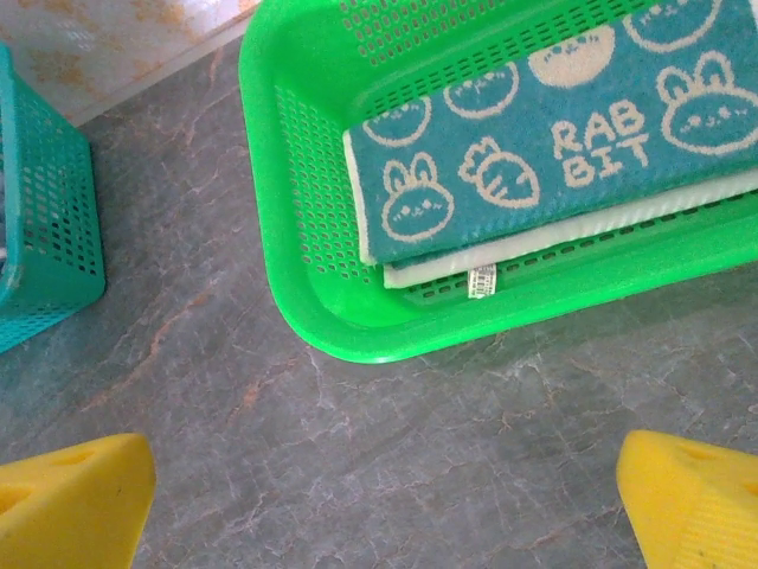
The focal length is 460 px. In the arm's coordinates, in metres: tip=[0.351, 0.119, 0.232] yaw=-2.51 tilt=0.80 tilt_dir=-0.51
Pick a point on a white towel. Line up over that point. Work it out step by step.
White towel: pixel (592, 228)
Spot straight below the gripper: (522, 419)
Gap right in the image ≈ 0.051 m
Gap up in the image ≈ 0.111 m
Image right, in the arm's axes = (cos(yaw), sin(yaw)) = (cos(-2.51), sin(-2.51)) = (-0.807, -0.590)
Image up, in the arm's axes = (-sin(yaw), cos(yaw)) = (0.590, -0.807)
Move = gap right * image right + gap up * image up = 0.051 * (-0.807, -0.590) + 0.111 * (0.590, -0.807) = (0.024, -0.120) m
Goal = tip + move = (0.351, 0.119) + (0.024, -0.120) = (0.375, -0.001) m
Distance to move = sqrt(0.024^2 + (-0.120)^2) = 0.122 m
Lined up before the move (within 0.02 m)? 0.122 >= 0.02, so no
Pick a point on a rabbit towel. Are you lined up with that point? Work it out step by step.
Rabbit towel: pixel (533, 166)
Spot straight below the gripper: (522, 419)
Gap right in the image ≈ 0.022 m
Gap up in the image ≈ 0.152 m
Image right, in the arm's axes = (cos(yaw), sin(yaw)) = (cos(-2.51), sin(-2.51)) = (-0.807, -0.590)
Image up, in the arm's axes = (-sin(yaw), cos(yaw)) = (0.590, -0.807)
Move = gap right * image right + gap up * image up = 0.022 * (-0.807, -0.590) + 0.152 * (0.590, -0.807) = (0.072, -0.136) m
Goal = tip + move = (0.351, 0.119) + (0.072, -0.136) = (0.423, -0.017) m
Distance to move = sqrt(0.072^2 + (-0.136)^2) = 0.154 m
Lined up (within 0.02 m)? 0.154 >= 0.02, so no
